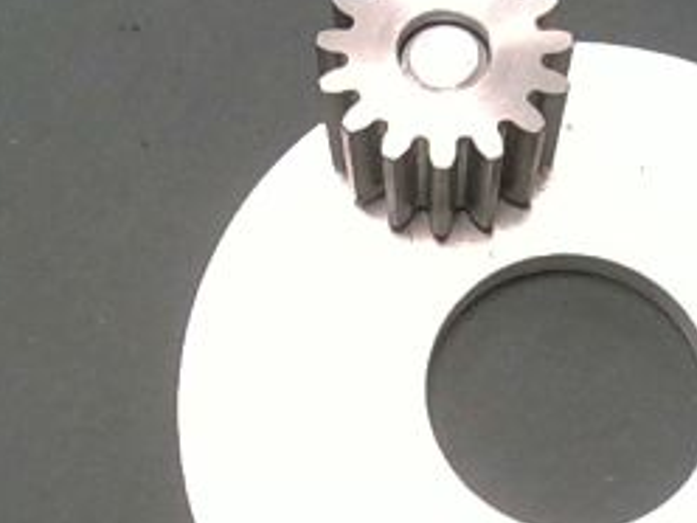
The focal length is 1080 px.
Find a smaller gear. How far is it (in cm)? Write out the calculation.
Location: (439, 63)
Edge pixels: (321, 91), (566, 91)
Size in pixels = 566 - 321 = 245 px
True size ~ 4.0 cm
Distance = focal length * true size / size in pixels = 1080 * 4.0 / 245 = 17.6 cm
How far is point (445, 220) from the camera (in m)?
0.193
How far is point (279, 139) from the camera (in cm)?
21.1
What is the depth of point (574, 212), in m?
0.200
